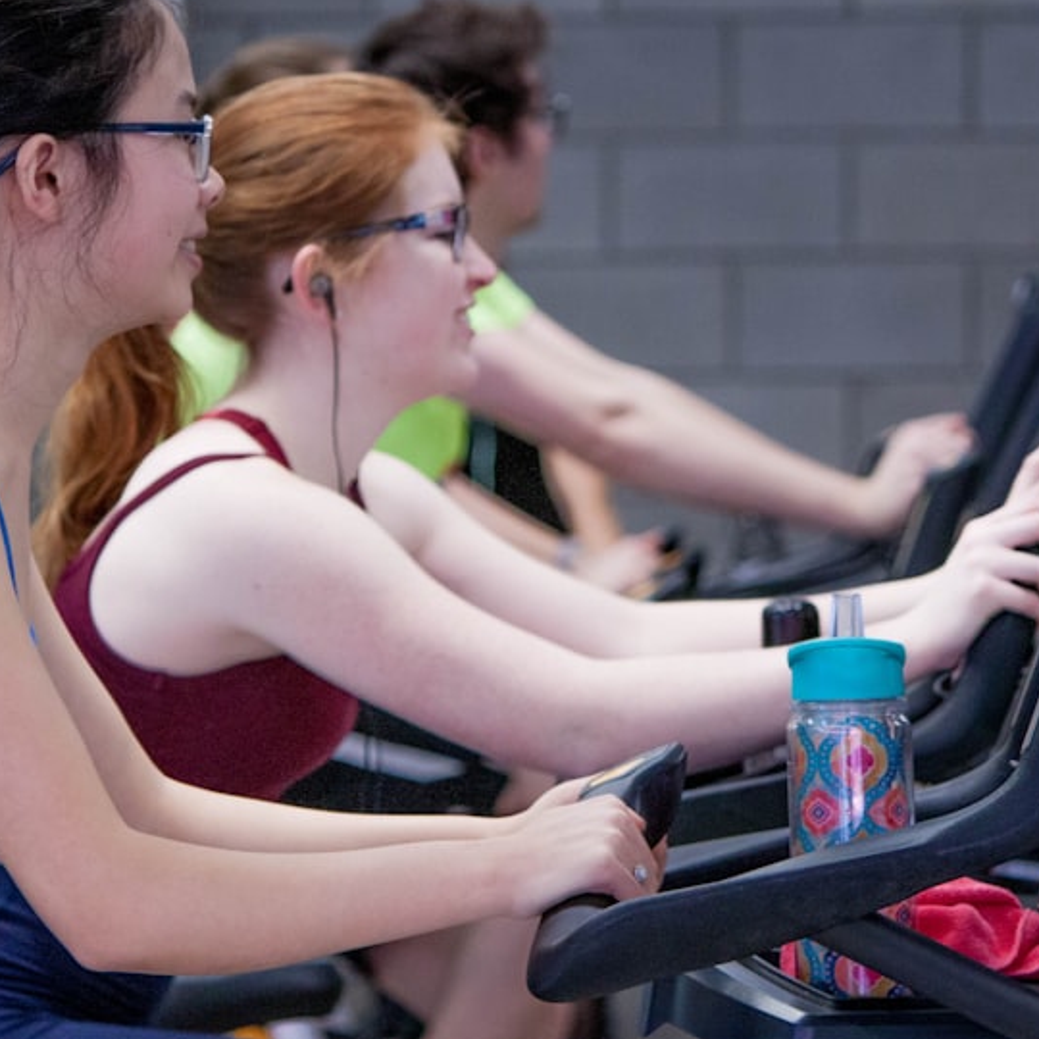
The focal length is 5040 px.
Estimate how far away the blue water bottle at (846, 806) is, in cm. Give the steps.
Edges: (854, 593), (844, 998)
Actual size ≈ 33.1 cm
Apparent size = √((854 - 844)² + (998 - 593)²) = 405 px
Distance from the camera = focal length · actual size / apparent size = 5040 · 33.1 / 405 = 411.9 cm
